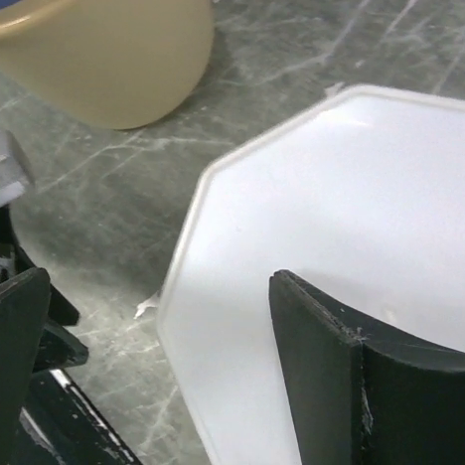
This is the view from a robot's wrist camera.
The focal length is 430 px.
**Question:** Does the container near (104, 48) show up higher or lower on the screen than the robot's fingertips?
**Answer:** higher

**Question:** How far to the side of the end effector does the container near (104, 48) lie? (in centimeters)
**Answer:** left by 5.0

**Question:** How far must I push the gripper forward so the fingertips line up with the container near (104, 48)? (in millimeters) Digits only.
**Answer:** 234

